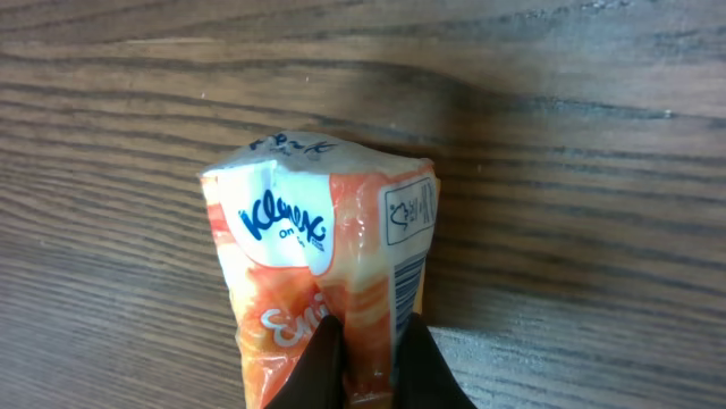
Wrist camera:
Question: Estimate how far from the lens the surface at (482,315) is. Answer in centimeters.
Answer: 9.8

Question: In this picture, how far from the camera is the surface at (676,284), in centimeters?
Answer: 8.3

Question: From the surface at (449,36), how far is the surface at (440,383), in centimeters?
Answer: 7.3

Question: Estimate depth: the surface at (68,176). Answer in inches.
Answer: 5.1

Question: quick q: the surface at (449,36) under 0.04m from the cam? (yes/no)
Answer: no

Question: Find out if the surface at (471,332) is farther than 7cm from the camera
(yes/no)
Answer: yes

